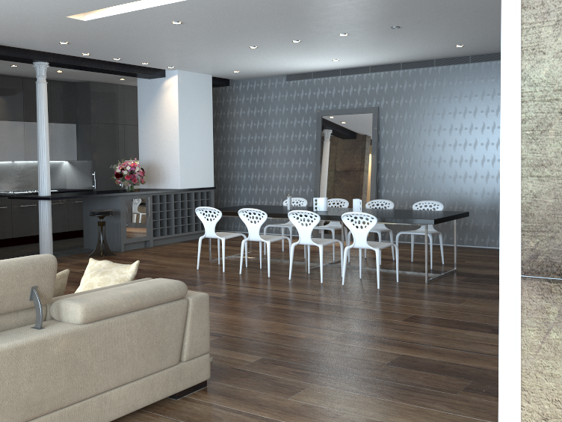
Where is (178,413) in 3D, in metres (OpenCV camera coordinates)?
(-0.57, 1.13, 3.73)

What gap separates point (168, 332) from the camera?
151 inches

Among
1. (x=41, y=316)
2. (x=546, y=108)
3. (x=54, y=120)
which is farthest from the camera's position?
(x=54, y=120)

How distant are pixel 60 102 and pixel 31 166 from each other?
1333mm

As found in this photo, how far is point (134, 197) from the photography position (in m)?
10.6

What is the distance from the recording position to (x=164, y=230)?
11.3 metres

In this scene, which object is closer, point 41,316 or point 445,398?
point 41,316

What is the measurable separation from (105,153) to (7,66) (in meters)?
2.90

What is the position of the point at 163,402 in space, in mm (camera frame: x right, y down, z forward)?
(-689, 1119, 3893)

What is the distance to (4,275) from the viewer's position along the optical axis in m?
3.11

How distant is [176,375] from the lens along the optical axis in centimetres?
390

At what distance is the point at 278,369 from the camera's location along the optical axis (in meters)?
4.49

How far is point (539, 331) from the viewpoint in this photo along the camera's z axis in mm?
2245

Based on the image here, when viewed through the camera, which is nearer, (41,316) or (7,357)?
(7,357)

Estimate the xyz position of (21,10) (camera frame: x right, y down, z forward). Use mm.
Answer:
(-2694, -2073, 6720)

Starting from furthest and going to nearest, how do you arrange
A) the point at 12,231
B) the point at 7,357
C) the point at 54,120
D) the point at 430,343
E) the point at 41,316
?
the point at 54,120 → the point at 12,231 → the point at 430,343 → the point at 41,316 → the point at 7,357

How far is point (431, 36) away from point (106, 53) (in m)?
4.57

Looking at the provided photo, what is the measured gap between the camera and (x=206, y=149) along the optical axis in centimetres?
1203

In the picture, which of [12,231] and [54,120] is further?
[54,120]

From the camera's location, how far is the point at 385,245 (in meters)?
7.46

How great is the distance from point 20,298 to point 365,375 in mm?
2238

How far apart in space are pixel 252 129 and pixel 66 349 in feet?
32.2

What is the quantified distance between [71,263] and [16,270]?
250 inches
